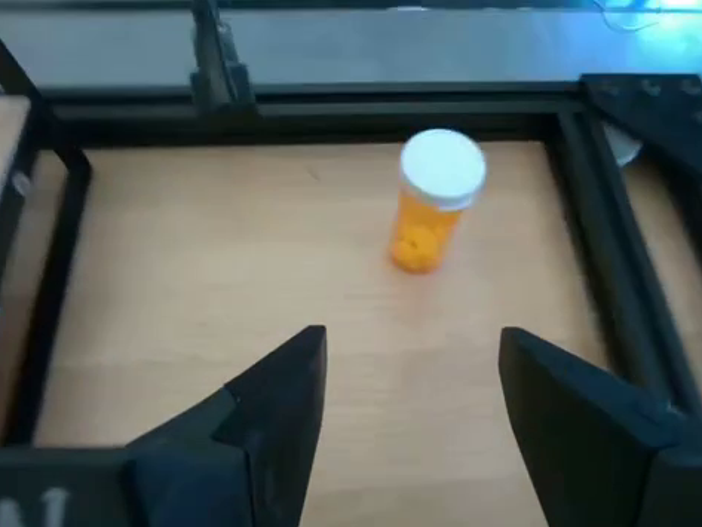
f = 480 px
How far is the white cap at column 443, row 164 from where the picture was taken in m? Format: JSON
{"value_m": 0.150}
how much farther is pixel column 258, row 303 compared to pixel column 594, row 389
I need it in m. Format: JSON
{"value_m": 0.122}
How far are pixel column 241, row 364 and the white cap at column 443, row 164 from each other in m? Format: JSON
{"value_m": 0.103}
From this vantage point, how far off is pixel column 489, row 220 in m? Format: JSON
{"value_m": 0.214}
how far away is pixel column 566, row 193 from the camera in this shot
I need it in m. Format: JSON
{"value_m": 0.216}
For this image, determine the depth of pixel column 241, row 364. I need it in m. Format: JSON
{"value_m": 0.182}
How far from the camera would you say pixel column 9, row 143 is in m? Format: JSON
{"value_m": 0.165}
